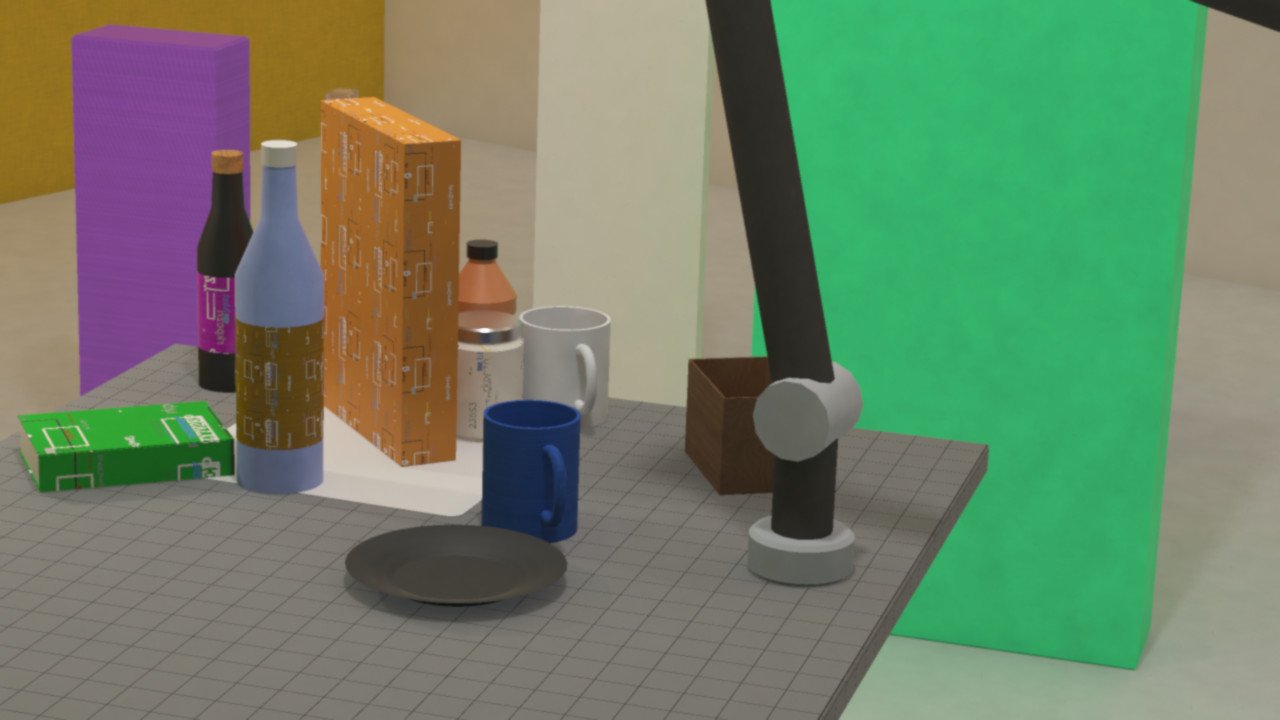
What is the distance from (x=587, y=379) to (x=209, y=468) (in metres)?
0.362

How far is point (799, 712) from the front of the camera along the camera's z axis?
1936mm

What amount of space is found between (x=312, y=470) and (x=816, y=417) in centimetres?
48.1

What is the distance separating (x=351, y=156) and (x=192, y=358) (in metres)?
0.382

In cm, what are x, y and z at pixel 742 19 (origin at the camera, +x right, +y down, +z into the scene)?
(7.9, -26.4, 209.6)

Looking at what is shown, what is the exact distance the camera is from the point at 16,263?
5.445 metres

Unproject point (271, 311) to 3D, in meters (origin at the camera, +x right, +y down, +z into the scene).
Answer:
(-0.313, -0.041, 2.300)

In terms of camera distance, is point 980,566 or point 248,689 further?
point 980,566

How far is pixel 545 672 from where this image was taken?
1.991m

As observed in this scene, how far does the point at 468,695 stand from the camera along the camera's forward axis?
6.382 ft

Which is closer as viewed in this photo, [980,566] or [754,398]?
[754,398]

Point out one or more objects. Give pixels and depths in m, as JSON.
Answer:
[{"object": "book", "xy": [125, 446], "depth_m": 2.349}]

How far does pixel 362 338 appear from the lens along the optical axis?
248.1 cm

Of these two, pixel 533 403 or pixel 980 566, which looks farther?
pixel 980 566

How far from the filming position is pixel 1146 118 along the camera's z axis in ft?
11.158

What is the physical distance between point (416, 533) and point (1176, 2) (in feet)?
5.018

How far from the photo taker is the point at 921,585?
3.654 meters

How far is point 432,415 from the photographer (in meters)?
2.426
